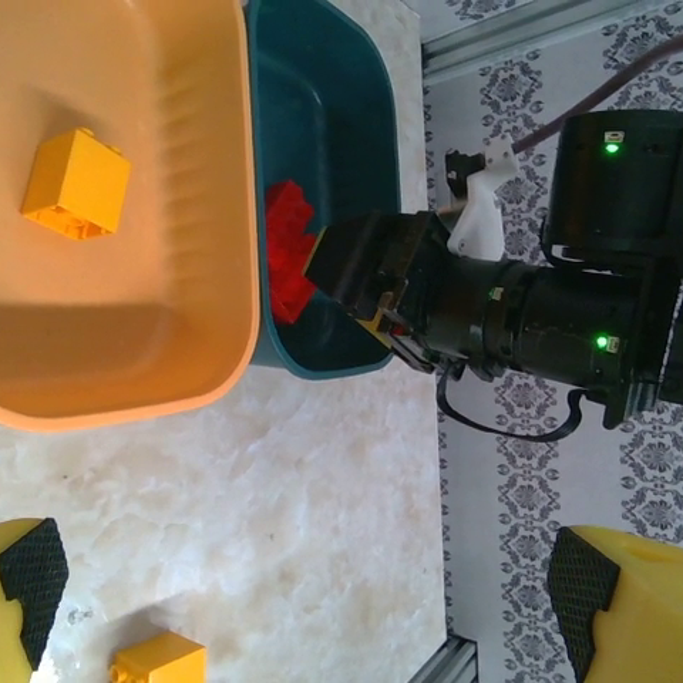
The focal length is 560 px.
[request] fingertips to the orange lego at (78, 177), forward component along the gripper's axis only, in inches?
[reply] Approx. 7.6 in.
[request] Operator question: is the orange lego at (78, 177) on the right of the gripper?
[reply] no
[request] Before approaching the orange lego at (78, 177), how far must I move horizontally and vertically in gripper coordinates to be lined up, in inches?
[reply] Left: 4.1 in, up: 1.2 in.
